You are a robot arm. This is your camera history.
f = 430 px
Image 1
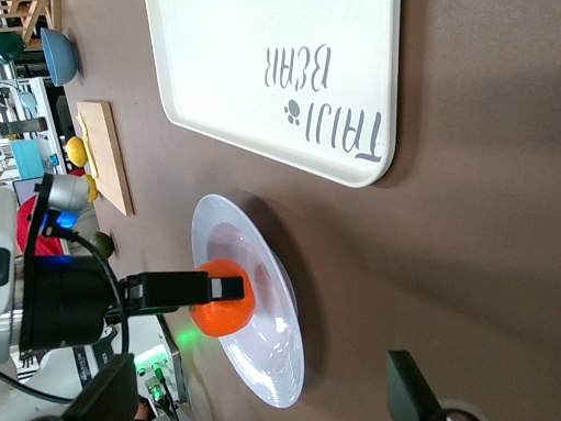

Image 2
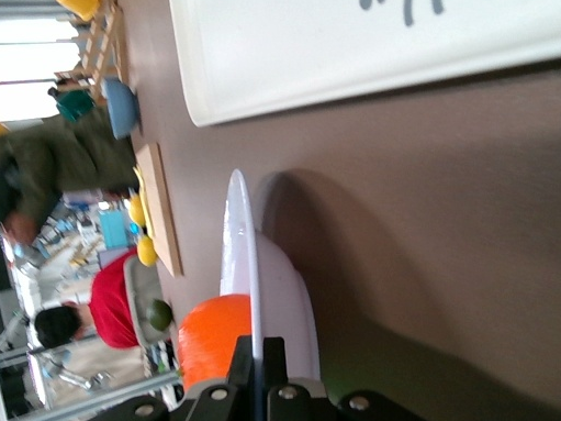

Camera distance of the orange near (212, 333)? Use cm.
20.1 cm

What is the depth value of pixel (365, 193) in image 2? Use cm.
16.7 cm

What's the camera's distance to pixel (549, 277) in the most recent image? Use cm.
10.0 cm

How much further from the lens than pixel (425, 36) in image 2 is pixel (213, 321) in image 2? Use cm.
8.5 cm

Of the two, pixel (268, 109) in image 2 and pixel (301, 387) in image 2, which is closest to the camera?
pixel (301, 387) in image 2

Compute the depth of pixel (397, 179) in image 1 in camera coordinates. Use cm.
25.1 cm

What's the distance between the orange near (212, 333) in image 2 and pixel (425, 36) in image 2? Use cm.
15.4 cm

